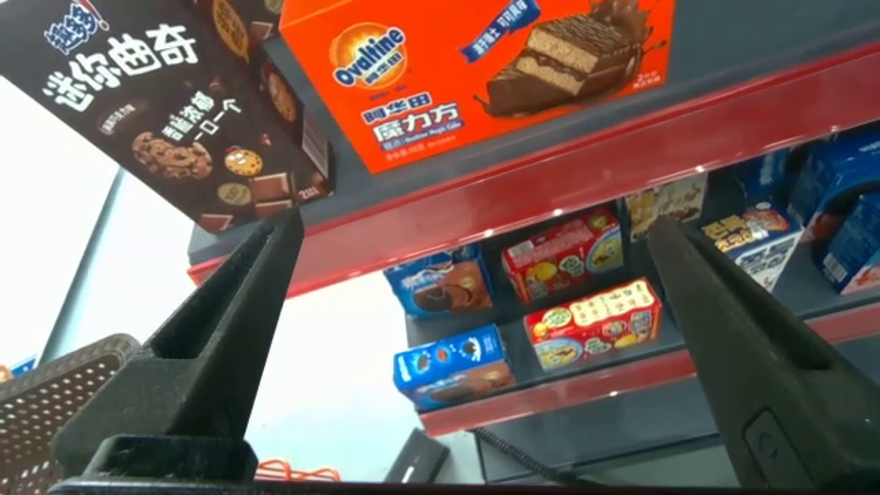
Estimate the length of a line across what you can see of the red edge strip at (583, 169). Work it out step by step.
Physical span ≈ 3.3 cm
Endpoints: (575, 141), (594, 202)
Apparent span = √((594 - 575)² + (202 - 141)²) = 64 px
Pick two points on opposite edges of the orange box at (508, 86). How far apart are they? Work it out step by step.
Physical span ≈ 16.2 cm
Endpoints: (315, 86), (656, 86)
Apparent span = 656 - 315 = 341 px
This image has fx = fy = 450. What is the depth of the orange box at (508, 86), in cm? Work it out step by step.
Distance from the camera = focal length · physical span / apparent span = 450 · 16.2 / 341 = 21.4 cm
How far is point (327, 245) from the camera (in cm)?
24.0
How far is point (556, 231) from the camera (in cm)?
50.6
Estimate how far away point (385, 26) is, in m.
0.182
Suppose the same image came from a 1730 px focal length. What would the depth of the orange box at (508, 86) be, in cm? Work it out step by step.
Distance from the camera = focal length · physical span / apparent span = 1730 · 16.2 / 341 = 82.2 cm
